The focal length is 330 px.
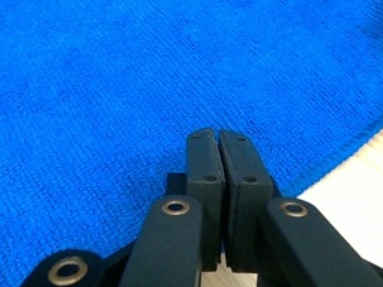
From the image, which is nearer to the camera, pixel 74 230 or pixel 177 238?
pixel 177 238

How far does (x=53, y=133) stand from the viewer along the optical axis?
130 mm

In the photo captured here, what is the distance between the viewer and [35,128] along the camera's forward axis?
0.430 feet

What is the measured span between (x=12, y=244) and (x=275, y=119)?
111 millimetres

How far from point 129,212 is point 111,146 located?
0.03m

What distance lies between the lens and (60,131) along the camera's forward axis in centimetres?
13.0

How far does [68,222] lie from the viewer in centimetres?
11.7

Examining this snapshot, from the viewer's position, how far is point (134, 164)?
12.4cm

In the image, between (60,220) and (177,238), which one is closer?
(177,238)

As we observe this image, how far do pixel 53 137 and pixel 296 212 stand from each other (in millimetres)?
98

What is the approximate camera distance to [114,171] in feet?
0.40

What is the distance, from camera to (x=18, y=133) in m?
0.13

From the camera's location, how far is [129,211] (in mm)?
119

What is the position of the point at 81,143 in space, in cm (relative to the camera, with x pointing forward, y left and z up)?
(12.7, 4.3, 0.0)

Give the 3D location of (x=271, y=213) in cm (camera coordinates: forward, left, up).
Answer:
(6.9, -1.7, -1.5)

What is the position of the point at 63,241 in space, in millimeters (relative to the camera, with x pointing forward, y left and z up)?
(112, 44, -34)

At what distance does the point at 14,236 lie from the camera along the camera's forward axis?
0.11 metres

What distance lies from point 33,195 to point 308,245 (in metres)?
0.10

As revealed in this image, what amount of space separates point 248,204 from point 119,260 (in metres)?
0.03
